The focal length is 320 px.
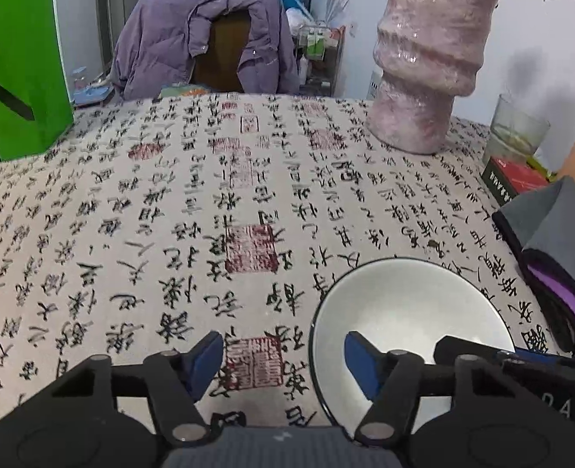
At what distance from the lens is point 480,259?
0.270 metres

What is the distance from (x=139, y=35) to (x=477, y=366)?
3.673 ft

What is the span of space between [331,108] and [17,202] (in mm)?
453

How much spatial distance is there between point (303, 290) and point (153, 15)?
100.6 cm

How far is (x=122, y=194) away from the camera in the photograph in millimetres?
289

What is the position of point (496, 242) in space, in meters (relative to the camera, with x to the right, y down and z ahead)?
(0.215, 0.004, 0.281)

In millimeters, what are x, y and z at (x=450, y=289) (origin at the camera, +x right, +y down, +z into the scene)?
(97, 31, 171)

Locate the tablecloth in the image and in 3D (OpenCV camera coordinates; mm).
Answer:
(200, 214), at (-76, -18, 276)

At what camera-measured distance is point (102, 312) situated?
197mm

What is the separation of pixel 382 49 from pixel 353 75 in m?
1.362

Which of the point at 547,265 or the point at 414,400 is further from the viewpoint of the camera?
the point at 547,265

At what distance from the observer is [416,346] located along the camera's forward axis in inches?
6.63

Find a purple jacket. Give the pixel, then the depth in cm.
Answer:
(200, 37), 84.1 cm

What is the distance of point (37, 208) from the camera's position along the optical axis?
26.7cm

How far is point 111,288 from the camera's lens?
0.212 metres

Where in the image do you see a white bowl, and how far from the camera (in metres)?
(411, 304), 0.175 metres

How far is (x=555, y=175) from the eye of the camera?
41.9 centimetres

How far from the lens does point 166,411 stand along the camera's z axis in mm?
62

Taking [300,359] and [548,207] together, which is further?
[548,207]

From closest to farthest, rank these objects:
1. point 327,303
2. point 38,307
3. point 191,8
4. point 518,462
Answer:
point 518,462 < point 327,303 < point 38,307 < point 191,8
